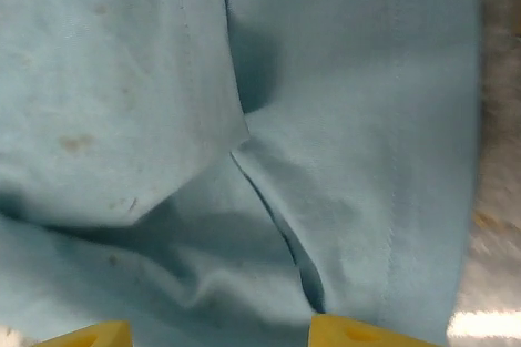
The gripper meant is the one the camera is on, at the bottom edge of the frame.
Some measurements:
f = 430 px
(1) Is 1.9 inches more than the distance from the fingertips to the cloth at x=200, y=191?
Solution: no
